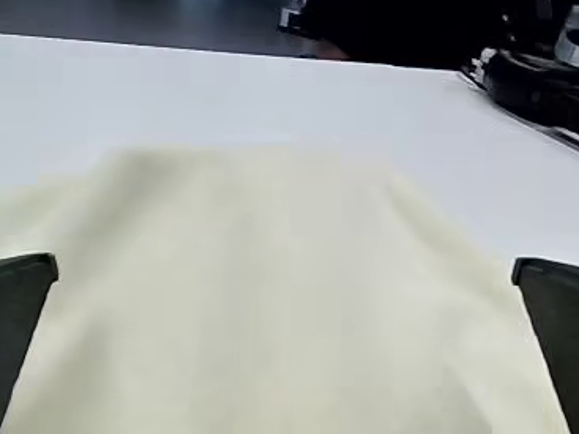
How far from the spot at (8, 351) is the spot at (32, 321), in m?
0.008 meters.

From where the camera is, is the spot at (493, 420) the more distant one compared to the spot at (32, 321)?
A) Yes
B) No
A

What's the z-distance of the spot at (56, 433) from the camera?
A) 0.196 meters
B) 0.094 meters
B

Let me know the depth of the spot at (8, 351).
A) 0.080 meters
B) 0.147 meters
C) 0.043 meters
D) 0.272 meters
A

How far into the scene is the spot at (10, 295), counting from the camera?
A) 0.041 meters
B) 0.082 meters
C) 0.166 meters
B

What's the camera's distance to the spot at (564, 390)?
A) 0.039 meters
B) 0.081 meters
B

how far is it the spot at (56, 433) to the spot at (493, 420)
A) 0.199 meters
B) 0.047 meters
C) 0.097 meters
D) 0.408 meters
C

